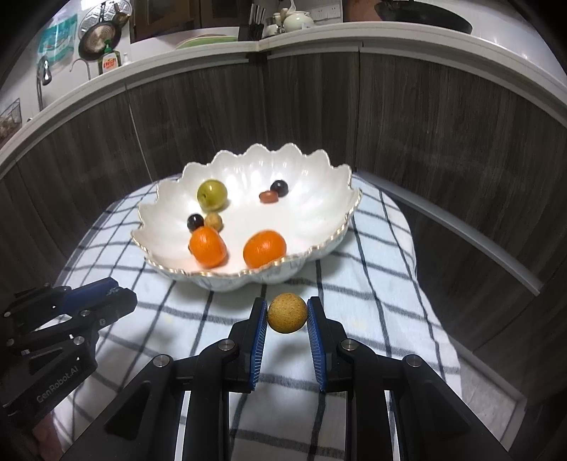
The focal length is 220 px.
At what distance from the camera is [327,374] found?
6.2cm

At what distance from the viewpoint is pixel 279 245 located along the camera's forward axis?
0.212m

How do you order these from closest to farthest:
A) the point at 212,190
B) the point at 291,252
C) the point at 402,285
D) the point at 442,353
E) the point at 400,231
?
1. the point at 442,353
2. the point at 402,285
3. the point at 291,252
4. the point at 400,231
5. the point at 212,190

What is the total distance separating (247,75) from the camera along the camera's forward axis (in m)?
0.553

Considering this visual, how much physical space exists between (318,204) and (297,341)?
7.50 inches

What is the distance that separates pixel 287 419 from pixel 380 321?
0.118 meters

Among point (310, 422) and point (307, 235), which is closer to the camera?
point (310, 422)

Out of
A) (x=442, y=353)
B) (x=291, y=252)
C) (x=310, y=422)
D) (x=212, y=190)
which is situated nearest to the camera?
(x=310, y=422)

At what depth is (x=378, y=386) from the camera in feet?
0.168

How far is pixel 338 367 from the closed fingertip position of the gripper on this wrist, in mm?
66

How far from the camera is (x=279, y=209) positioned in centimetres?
31.8

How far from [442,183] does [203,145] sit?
66.7 cm

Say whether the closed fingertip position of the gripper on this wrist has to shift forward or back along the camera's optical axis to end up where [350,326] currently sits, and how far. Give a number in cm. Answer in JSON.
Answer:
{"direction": "forward", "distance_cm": 5.4}

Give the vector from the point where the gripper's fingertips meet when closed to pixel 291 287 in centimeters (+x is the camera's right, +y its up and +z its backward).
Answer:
(0.4, -0.8, -9.4)

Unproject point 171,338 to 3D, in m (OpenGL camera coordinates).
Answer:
(-0.116, -0.094, -0.184)

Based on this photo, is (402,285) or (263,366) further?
(402,285)

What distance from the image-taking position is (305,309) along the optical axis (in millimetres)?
111

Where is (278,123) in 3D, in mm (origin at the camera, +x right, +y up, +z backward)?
(-27, 408, -662)

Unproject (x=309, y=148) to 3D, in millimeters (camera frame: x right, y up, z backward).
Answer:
(71, 293, -619)

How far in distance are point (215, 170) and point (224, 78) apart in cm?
42.8

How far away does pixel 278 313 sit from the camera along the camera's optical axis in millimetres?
108

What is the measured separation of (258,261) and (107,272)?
24.7 cm

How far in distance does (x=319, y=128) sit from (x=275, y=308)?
0.576 metres

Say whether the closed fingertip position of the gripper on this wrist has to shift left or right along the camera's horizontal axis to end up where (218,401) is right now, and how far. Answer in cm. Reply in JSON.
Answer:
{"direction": "left", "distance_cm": 2.0}

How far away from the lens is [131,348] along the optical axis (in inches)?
6.67

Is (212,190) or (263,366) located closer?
(263,366)

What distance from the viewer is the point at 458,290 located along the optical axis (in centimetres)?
42.5
